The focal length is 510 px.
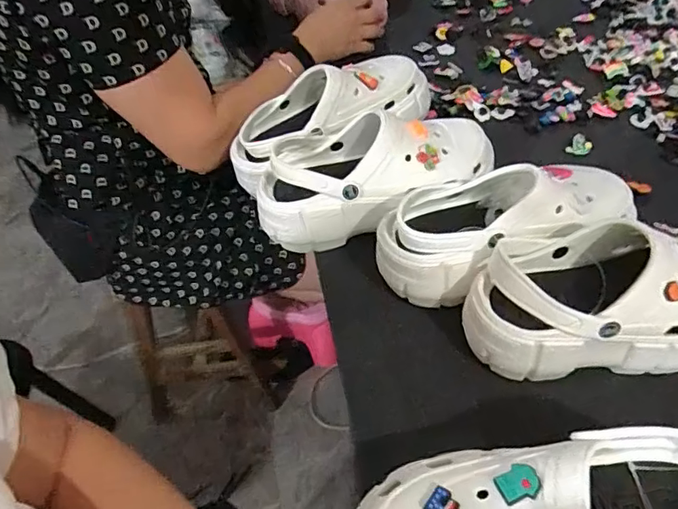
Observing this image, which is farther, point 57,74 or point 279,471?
point 279,471

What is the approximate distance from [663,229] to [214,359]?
0.939 metres

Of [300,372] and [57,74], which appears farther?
[300,372]

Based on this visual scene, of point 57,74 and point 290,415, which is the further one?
point 290,415

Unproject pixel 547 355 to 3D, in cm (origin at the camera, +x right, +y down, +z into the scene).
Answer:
(16.5, 8.1, 40.7)

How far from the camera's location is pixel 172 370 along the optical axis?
3.786ft

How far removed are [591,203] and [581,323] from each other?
140 millimetres

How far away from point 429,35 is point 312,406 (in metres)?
0.857

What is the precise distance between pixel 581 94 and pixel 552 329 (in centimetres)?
46.3

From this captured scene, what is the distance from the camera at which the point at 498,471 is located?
1.052 ft

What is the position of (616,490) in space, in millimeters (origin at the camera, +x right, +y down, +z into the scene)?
(179, 152, 330)

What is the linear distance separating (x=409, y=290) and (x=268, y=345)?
2.945ft

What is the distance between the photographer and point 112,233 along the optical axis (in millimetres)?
794

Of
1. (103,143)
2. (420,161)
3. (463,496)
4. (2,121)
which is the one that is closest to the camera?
(463,496)

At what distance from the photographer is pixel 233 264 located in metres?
0.848

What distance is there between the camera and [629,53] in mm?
779

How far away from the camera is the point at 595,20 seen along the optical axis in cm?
85.7

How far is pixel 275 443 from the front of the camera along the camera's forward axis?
1217 mm

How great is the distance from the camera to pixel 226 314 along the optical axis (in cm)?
127.7

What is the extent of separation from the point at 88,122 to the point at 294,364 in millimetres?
829

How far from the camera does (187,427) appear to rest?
127.8 cm

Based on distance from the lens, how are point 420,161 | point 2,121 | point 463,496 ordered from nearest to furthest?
point 463,496, point 420,161, point 2,121

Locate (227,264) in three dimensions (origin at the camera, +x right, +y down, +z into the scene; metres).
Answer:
(-0.184, 0.016, 0.846)
